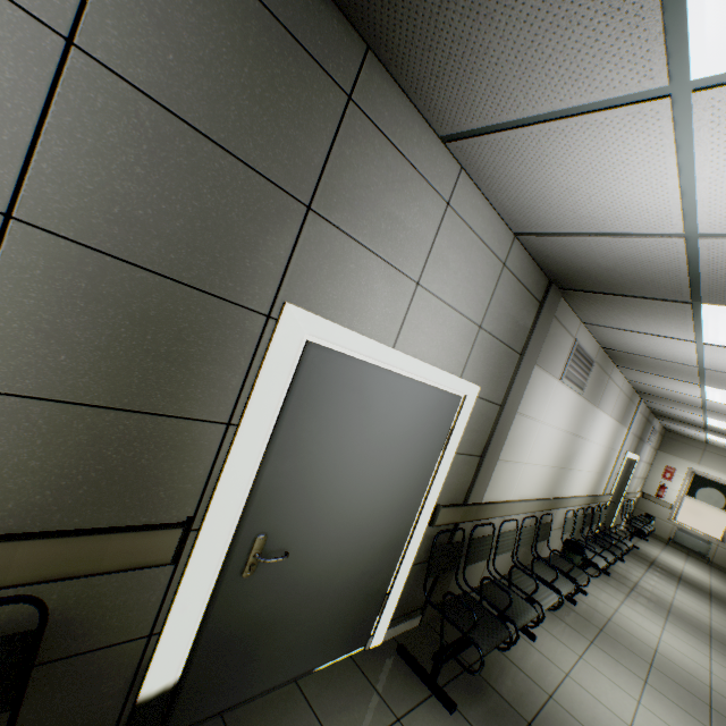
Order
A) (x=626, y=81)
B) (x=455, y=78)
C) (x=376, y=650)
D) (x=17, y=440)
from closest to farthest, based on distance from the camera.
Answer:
(x=17, y=440) → (x=626, y=81) → (x=455, y=78) → (x=376, y=650)

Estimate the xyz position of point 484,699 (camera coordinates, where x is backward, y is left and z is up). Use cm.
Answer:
(-273, -92, -253)

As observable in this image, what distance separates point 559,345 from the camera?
12.5 feet

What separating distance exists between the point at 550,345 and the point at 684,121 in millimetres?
2525

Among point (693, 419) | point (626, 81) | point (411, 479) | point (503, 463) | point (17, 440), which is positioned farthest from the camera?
point (693, 419)

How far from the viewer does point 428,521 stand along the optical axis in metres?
2.88

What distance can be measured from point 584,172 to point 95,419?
2310 mm

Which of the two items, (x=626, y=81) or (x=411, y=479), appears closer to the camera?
(x=626, y=81)

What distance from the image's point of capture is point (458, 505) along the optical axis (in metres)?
3.11

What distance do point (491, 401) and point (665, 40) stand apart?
2407mm

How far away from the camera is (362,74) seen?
5.02ft

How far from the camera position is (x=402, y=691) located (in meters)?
2.54

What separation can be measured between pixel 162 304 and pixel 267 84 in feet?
2.85

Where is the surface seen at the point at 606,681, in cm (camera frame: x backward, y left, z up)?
(-349, -234, -306)

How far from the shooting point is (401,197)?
6.06 feet

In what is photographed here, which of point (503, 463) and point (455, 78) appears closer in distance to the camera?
point (455, 78)

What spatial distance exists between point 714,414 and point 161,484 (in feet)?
27.6

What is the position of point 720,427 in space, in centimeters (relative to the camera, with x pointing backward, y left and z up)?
(-723, -713, -128)

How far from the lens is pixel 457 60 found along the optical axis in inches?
55.2

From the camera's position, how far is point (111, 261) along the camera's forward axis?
1.14 meters

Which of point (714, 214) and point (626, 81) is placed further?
point (714, 214)

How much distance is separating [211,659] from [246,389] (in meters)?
1.41

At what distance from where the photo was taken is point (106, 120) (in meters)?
1.04
